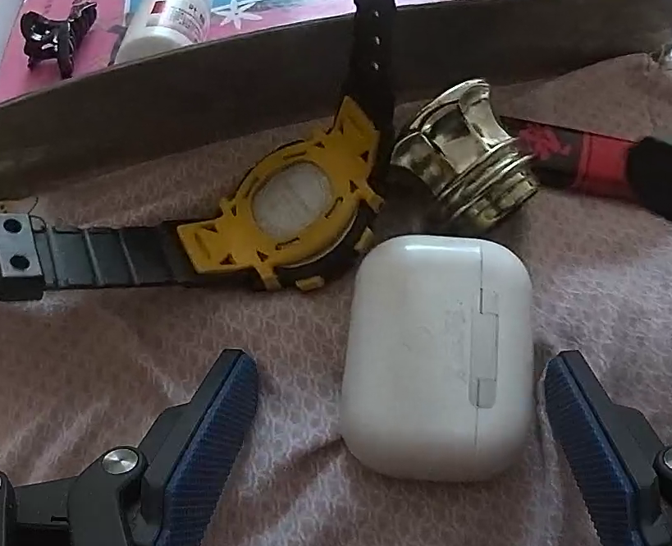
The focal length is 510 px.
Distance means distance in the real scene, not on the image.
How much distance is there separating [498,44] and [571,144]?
42mm

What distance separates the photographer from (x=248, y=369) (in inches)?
4.63

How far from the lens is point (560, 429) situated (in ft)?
0.34

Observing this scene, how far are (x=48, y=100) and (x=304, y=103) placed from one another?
7.8cm

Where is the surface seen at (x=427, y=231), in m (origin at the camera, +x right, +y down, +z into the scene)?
(0.025, -0.012, 0.139)

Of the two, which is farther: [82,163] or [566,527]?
[82,163]

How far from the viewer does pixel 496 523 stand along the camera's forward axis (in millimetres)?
108

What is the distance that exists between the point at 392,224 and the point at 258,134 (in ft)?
0.17

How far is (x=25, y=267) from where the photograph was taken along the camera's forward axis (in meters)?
0.10

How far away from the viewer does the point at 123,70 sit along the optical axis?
0.12 meters

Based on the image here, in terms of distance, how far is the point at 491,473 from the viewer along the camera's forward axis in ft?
0.34

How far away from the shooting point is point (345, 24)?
127mm

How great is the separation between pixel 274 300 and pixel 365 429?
4.5 cm

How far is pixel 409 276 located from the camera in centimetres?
11.6

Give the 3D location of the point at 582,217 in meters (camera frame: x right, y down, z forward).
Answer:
(0.078, -0.017, 0.148)

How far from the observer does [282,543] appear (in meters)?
0.11

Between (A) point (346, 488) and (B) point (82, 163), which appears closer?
(A) point (346, 488)

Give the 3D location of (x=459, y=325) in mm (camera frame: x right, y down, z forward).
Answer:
(27, 12, 110)

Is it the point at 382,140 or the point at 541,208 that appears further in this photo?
the point at 541,208

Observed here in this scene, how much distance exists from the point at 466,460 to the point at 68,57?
176 millimetres

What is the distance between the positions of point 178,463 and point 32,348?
2.59 inches
